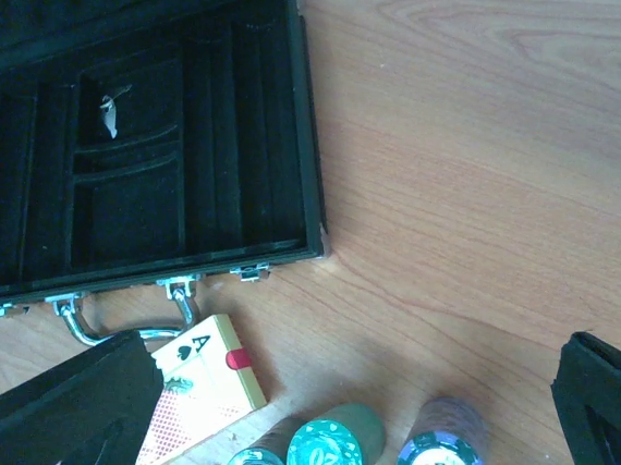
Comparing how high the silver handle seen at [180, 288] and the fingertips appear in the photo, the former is higher.
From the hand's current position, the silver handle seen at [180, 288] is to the left.
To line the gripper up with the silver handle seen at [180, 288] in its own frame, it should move 4.6in left and 4.0in down.
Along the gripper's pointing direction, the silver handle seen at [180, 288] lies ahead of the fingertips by 6.2in.
